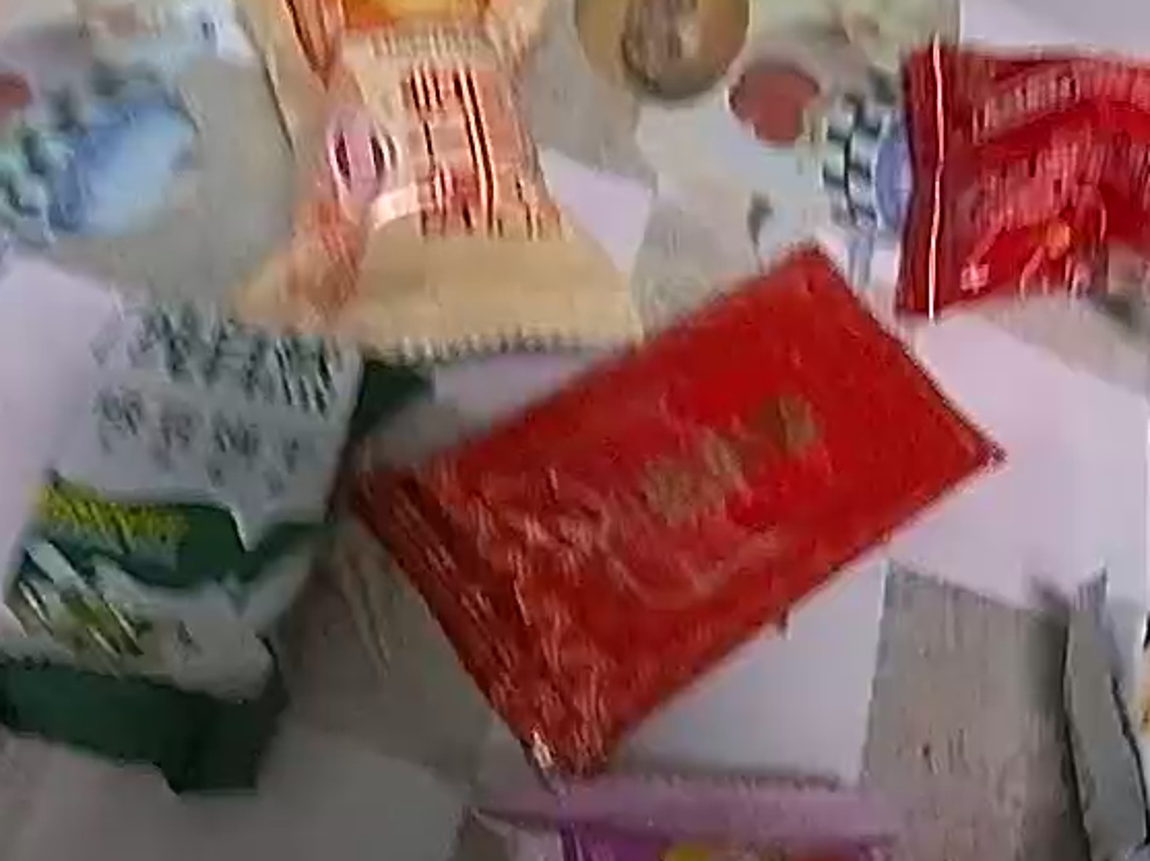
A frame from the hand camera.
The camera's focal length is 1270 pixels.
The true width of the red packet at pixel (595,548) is 5.4 centimeters.
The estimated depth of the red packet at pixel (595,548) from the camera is 20.5 centimeters.
